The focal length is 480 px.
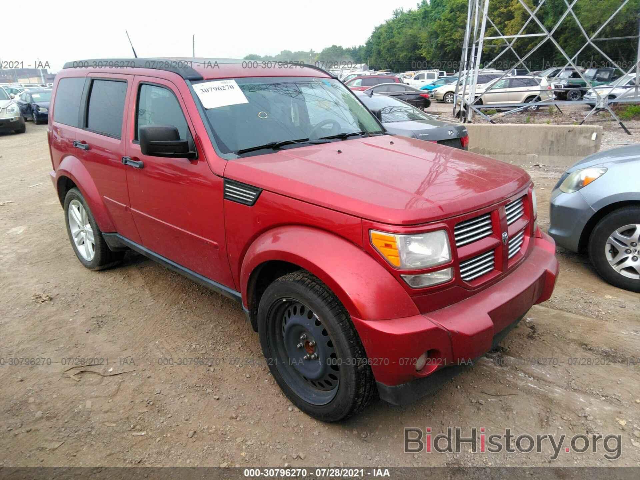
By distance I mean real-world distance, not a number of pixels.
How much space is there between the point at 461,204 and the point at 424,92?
20311 millimetres

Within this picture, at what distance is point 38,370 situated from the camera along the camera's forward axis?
3.41m

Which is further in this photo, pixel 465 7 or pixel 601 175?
pixel 465 7

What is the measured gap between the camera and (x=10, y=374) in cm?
337

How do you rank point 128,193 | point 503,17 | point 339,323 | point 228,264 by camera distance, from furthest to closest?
point 503,17 → point 128,193 → point 228,264 → point 339,323

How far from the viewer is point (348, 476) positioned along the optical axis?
2.45 meters

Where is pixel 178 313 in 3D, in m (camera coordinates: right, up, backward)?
(-1.22, -0.63, -4.10)

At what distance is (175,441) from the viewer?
2701 millimetres

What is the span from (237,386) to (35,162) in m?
10.8

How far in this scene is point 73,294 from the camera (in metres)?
4.53

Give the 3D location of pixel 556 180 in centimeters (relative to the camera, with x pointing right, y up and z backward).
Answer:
(397, 100, -800)

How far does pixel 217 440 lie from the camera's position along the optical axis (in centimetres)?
270

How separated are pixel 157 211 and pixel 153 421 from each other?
1.52 m

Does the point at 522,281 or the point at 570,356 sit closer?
the point at 522,281

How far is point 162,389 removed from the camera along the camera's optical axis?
10.3 ft

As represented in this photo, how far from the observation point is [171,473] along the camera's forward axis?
2.49 metres

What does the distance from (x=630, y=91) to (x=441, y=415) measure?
16.5 m

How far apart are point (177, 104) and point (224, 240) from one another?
42.1 inches

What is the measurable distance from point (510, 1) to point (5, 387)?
4989cm

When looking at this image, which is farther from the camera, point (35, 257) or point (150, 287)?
point (35, 257)

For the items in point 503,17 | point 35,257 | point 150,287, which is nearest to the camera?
point 150,287

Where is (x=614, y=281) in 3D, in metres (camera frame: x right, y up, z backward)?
(2.58, -0.37, -4.17)

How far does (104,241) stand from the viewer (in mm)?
4727
